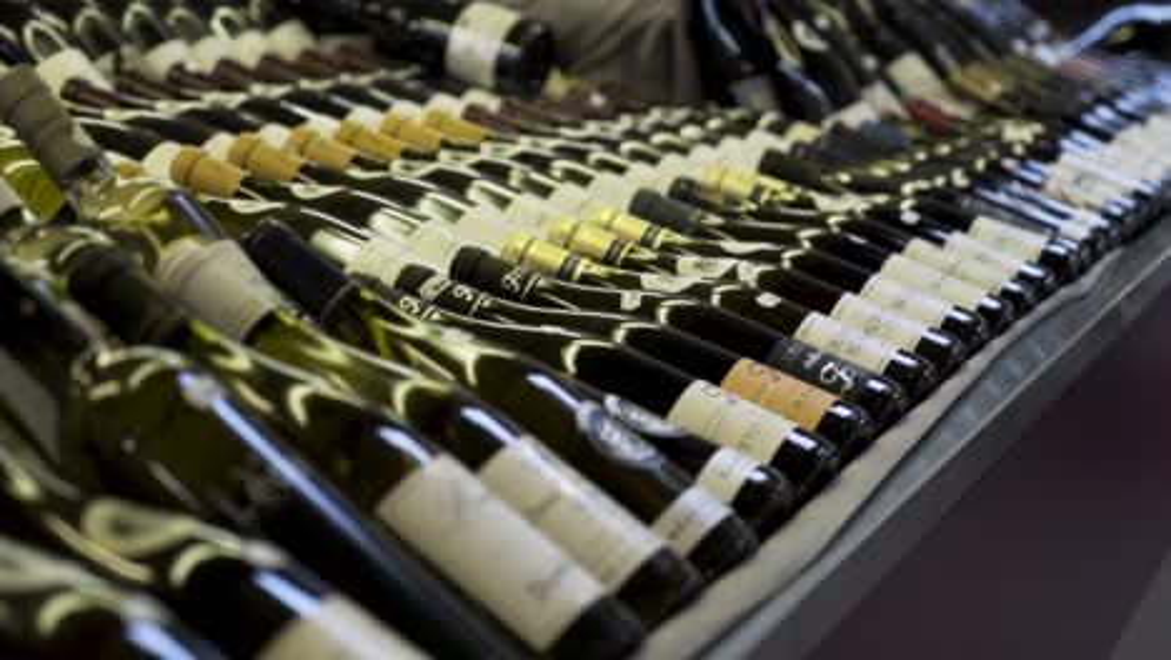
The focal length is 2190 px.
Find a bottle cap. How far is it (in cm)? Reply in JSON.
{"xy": [123, 296], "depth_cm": 92.2}
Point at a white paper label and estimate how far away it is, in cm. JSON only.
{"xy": [489, 551], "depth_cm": 89.7}
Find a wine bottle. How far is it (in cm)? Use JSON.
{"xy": [606, 463], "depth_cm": 100.5}
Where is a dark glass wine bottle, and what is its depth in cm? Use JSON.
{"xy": [399, 441], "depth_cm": 91.2}
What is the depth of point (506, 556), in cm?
89.6
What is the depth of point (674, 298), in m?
1.280
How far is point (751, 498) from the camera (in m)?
1.051
